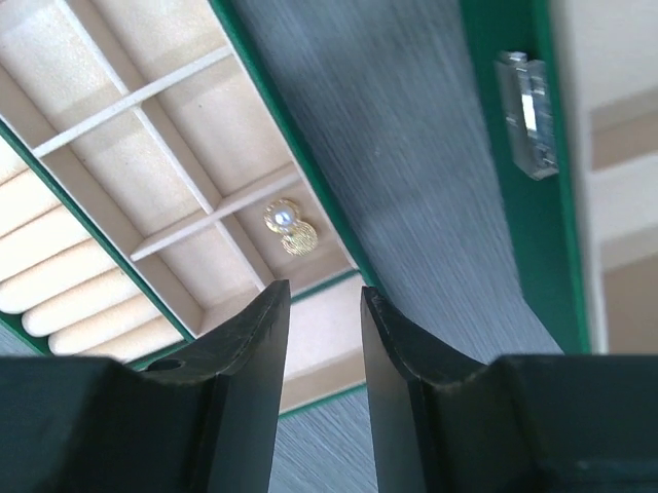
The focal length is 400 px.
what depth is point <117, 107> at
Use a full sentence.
The camera's distance to point <117, 107> comes out to 13.4 centimetres.
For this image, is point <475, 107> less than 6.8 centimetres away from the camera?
Nope
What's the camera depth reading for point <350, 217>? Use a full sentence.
Point <350, 217> lies at roughly 18.3 centimetres from the camera.
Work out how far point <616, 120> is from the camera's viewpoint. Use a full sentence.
From the viewpoint of this photo, point <616, 120> is 16.1 centimetres away.
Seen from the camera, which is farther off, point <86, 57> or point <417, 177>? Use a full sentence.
Comparing point <417, 177> and point <86, 57>, the more distant object is point <417, 177>.
